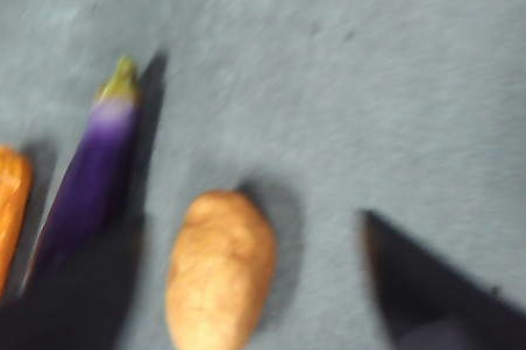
Is the sweet potato near (217,277) offset to the right relative to the end effector?
a. Yes b. No
Answer:
b.
Toward the eggplant near (92,175): must the sweet potato near (217,277) shift left or right in the frame?
a. right b. left
Answer:
b.
With the eggplant near (92,175) as the fixed target, is the sweet potato near (217,277) moved down or up in the image?
a. up b. down
Answer:
a.
Say the robot moves its gripper 50 mm forward in the direction it's pointing. Would the fingertips end up past where they'd be level with the sweet potato near (217,277)?
a. Yes b. No
Answer:
b.
